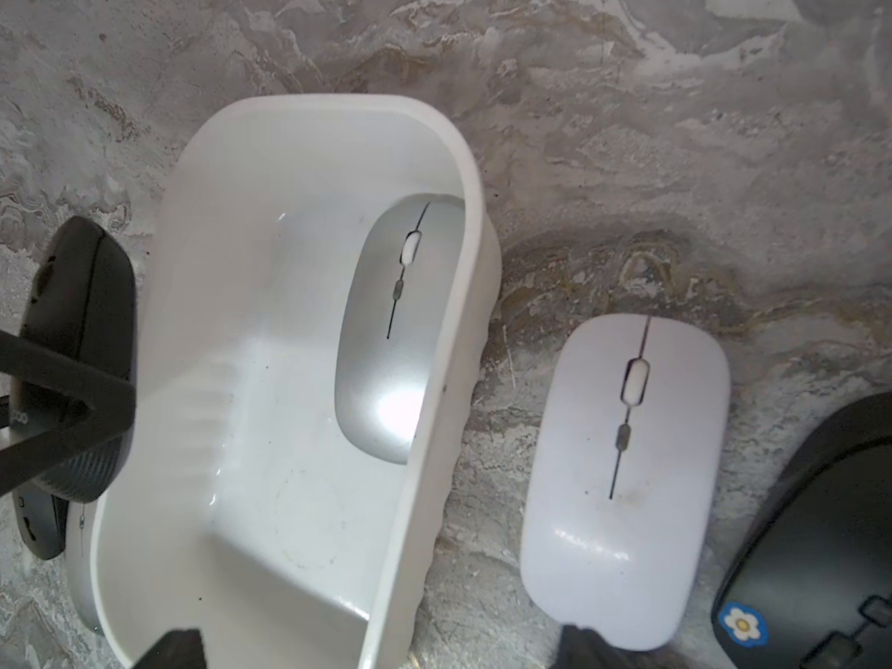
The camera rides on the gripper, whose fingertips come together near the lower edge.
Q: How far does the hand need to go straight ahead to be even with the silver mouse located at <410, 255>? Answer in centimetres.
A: 15.2 centimetres along the approach axis.
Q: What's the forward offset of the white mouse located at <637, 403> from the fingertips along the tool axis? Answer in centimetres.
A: 8.6 centimetres forward.
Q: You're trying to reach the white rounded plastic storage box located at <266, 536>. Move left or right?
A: Left, judging by the image.
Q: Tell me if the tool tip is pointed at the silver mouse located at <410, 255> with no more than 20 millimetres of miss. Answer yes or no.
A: no
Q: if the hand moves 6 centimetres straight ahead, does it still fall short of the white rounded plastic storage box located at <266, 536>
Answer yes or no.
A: yes
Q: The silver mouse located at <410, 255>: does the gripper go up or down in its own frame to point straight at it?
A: In the gripper frame, pointing straight at the silver mouse located at <410, 255> requires the gripper to move up.
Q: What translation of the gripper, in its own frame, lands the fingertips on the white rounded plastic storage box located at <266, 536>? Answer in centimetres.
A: Move 6.6 centimetres to the left, 11.0 centimetres down and 14.4 centimetres forward.
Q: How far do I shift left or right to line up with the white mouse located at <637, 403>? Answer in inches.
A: Roughly 3.4 inches to the right.
